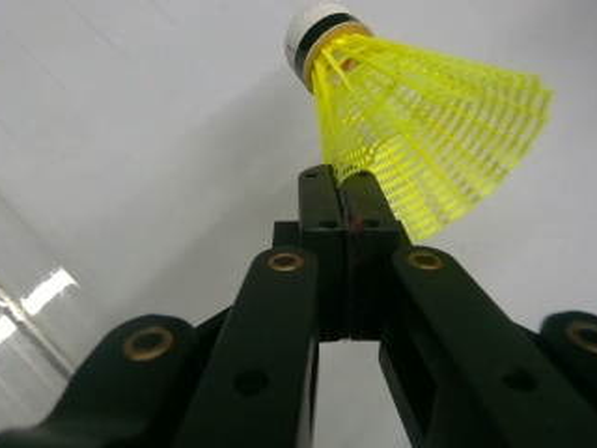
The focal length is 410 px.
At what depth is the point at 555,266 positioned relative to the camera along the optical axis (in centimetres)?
18.2

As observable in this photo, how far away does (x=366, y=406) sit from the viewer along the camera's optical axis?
0.157 meters

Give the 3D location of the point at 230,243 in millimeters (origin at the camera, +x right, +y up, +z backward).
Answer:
(-28, -8, -170)

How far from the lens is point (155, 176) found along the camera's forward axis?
0.176 metres

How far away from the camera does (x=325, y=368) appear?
6.28 inches

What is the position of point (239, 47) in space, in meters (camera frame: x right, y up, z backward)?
(-0.029, 0.086, -0.199)

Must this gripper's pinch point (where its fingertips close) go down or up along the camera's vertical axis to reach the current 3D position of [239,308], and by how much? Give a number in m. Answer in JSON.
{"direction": "down", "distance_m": 0.018}

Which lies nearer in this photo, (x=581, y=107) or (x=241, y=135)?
(x=241, y=135)

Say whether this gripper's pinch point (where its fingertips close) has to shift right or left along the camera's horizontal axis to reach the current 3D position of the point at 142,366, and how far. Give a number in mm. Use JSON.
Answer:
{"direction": "left", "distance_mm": 30}

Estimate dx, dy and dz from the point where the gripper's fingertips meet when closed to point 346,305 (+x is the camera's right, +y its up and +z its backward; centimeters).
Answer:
(0.2, -2.2, 2.0)

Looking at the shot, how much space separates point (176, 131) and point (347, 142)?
10.1 cm

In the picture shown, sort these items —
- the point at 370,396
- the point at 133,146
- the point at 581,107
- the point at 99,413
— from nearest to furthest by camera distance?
the point at 99,413 < the point at 370,396 < the point at 133,146 < the point at 581,107

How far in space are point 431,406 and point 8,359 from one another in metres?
0.154

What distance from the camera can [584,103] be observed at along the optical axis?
21.0 cm

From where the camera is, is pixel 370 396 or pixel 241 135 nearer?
pixel 370 396

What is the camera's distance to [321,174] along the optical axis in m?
0.109

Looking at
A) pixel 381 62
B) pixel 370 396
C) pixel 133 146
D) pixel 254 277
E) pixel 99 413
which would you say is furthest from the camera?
pixel 133 146

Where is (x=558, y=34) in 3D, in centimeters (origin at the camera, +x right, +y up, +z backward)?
(14.7, 10.7, -22.3)

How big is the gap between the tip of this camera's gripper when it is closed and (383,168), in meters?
0.023

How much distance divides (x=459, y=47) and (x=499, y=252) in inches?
4.43

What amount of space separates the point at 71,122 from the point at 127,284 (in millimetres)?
77

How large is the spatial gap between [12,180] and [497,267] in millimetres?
211

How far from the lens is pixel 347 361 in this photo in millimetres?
161

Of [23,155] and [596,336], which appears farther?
[23,155]

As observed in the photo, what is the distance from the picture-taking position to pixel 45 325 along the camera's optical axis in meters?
0.154

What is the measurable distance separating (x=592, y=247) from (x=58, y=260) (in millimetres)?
235

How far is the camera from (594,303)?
0.585 feet
